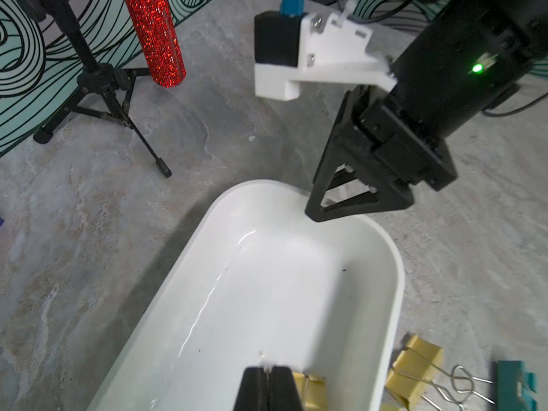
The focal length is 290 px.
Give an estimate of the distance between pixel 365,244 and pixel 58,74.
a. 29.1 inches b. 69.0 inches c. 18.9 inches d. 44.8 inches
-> c
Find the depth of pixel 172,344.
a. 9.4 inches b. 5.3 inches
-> a
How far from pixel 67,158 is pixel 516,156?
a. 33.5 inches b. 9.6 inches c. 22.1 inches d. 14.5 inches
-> c
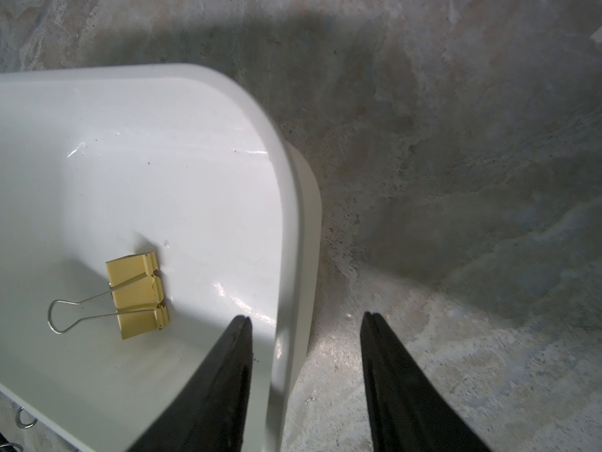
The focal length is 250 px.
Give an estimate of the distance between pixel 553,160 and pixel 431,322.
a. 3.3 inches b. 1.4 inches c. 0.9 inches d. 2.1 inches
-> a
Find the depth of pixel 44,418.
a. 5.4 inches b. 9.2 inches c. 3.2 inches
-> a
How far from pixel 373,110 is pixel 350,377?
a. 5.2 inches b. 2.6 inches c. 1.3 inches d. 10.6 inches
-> a
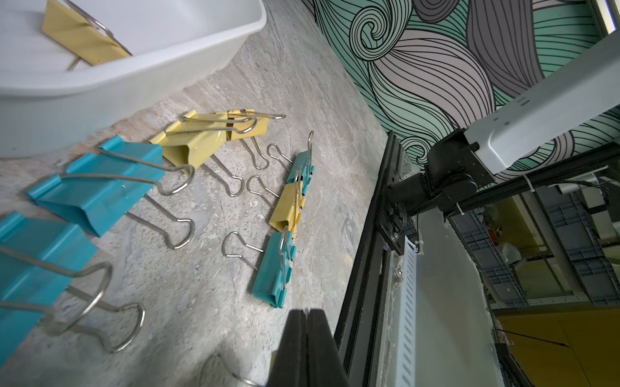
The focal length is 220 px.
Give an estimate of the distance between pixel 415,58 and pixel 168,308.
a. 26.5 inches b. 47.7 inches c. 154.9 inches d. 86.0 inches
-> a
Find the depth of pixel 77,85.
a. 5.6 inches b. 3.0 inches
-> b
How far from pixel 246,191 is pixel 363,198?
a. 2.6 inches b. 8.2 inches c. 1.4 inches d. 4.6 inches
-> b
